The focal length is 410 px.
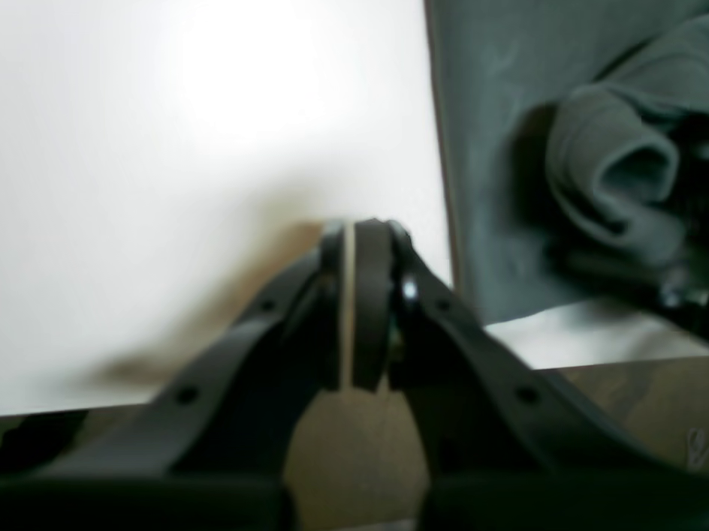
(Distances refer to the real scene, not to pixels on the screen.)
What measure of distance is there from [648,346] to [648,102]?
141 millimetres

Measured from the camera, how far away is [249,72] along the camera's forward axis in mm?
151

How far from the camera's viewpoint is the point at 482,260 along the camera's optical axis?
19.2 cm

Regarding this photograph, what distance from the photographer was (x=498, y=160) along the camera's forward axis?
0.18 metres

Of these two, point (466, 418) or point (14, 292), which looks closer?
point (466, 418)

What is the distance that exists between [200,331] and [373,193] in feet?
0.32

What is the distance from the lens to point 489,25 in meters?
0.16

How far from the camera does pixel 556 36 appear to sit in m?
0.17

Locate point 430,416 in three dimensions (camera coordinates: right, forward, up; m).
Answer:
(0.017, 0.089, -0.033)

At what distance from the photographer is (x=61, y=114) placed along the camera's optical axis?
0.477 feet

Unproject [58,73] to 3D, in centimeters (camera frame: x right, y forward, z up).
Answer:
(-10.1, 14.1, 6.6)

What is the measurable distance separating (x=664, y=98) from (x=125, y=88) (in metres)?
0.22

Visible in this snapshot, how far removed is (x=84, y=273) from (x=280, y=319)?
0.12 metres

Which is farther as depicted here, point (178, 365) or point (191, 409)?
point (178, 365)

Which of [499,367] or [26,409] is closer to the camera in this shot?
[499,367]

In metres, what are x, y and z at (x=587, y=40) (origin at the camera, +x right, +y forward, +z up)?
(0.097, 0.168, 0.094)

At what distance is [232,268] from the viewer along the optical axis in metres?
0.17

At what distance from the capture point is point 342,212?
0.17m

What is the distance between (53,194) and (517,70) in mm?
188

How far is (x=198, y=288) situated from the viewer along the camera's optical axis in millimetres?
176

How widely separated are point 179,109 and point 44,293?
0.304 ft
